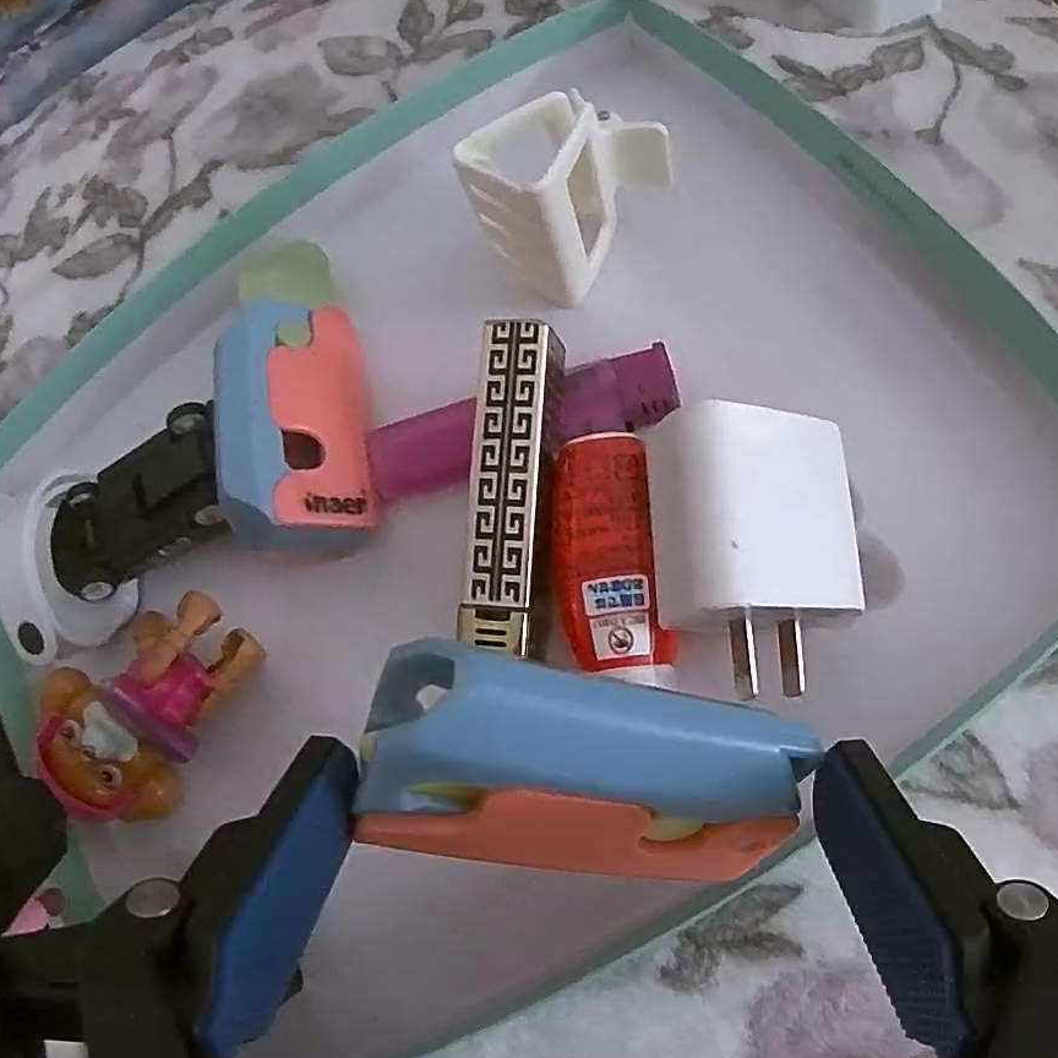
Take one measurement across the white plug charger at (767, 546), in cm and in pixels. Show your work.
Actual span: about 4.2 cm
Edges: (655, 557), (856, 538)
Span in the image = sqrt((856 - 655)^2 + (557 - 538)^2) = 202 px
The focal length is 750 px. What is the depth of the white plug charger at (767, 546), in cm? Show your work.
Distance = focal length * actual span / span in the image = 750 * 4.2 / 202 = 15.6 cm
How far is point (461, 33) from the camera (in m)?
0.253
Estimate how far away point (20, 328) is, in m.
0.259
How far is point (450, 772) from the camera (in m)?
0.098
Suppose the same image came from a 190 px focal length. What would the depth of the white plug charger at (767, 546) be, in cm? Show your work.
Distance = focal length * actual span / span in the image = 190 * 4.2 / 202 = 4.0 cm
